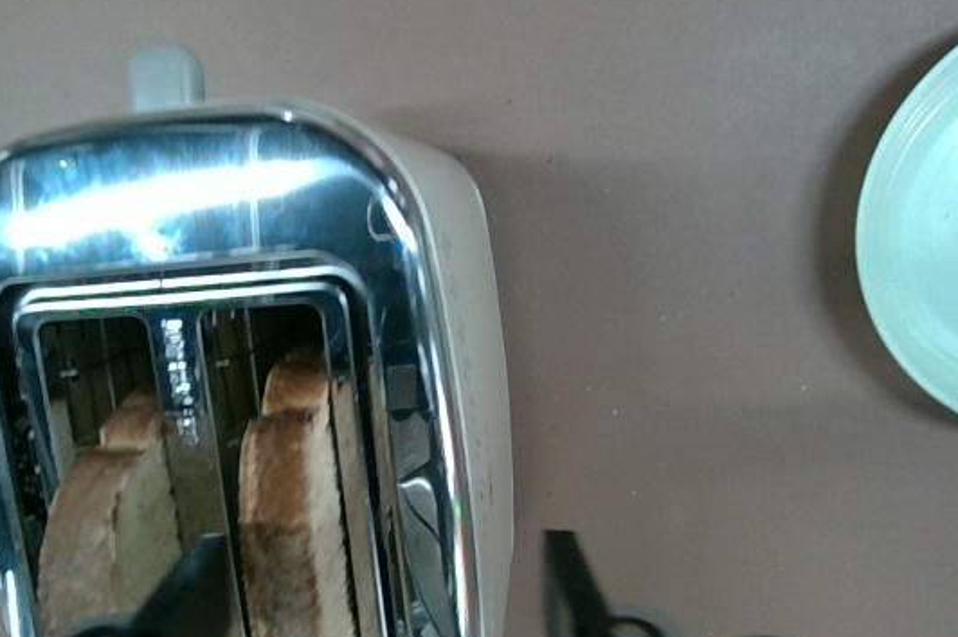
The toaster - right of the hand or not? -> no
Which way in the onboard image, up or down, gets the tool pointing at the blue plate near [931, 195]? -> up
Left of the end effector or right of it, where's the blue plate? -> right
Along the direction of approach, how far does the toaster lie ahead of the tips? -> about 3.1 centimetres
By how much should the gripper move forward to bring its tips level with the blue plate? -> about 16.1 centimetres
